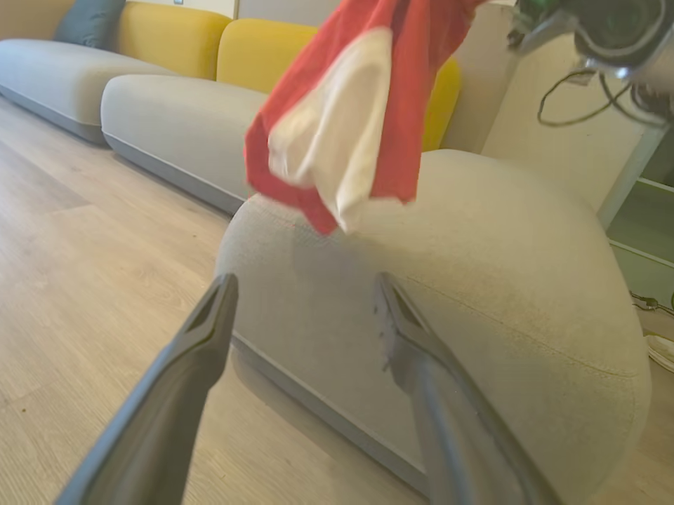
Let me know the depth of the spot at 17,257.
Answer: I'd estimate 75.6 cm.
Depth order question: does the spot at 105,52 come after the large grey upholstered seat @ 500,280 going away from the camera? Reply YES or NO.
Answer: YES.
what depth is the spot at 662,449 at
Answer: Depth: 74.9 cm.
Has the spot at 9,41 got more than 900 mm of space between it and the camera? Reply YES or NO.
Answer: YES.
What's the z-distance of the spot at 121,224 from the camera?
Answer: Its depth is about 99.8 cm.
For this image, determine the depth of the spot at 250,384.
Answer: The spot at 250,384 sits about 62.9 cm away.
